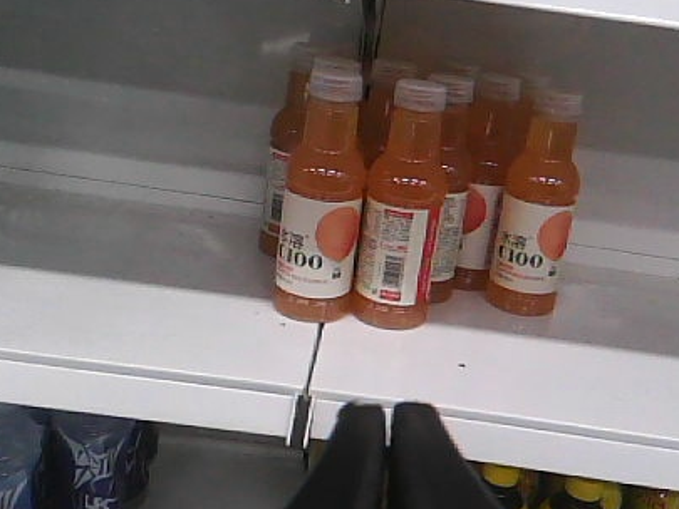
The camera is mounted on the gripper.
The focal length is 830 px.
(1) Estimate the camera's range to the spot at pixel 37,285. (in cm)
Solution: 68 centimeters
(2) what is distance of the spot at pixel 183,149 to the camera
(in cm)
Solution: 87 centimeters
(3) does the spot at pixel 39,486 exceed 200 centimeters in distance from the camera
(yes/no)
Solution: No
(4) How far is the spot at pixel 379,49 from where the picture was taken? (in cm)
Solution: 83 centimeters
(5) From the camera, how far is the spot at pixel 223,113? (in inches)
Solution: 34 inches
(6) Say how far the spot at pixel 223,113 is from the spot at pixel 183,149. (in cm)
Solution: 6 centimeters
